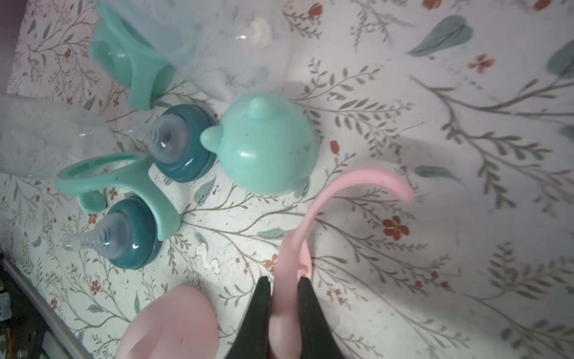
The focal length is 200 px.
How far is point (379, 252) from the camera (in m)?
0.130
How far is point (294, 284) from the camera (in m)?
0.085
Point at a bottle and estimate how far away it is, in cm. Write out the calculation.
Pixel: (122, 237)
Opposite edges: (101, 220), (135, 269)
Apparent span = √((135 - 101)² + (269 - 220)²) = 60 px
Physical span ≈ 5.3 cm
Distance = focal length × physical span / apparent span = 200 × 5.3 / 60 = 17.7 cm
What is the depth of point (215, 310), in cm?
17.2
